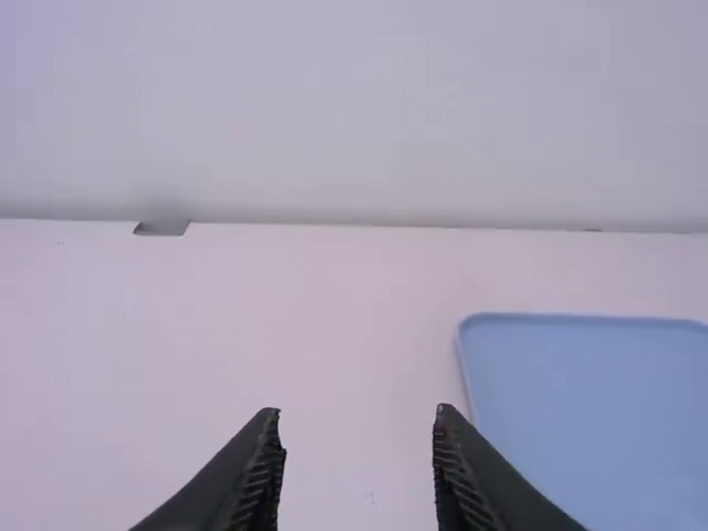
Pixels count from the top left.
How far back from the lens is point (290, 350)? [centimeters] 40 cm
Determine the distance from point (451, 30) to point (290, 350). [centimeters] 37 cm
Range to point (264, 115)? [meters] 0.50 m
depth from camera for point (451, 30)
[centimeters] 45 cm
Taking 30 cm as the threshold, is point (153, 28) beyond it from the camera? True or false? true
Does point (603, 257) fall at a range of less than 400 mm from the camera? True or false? false
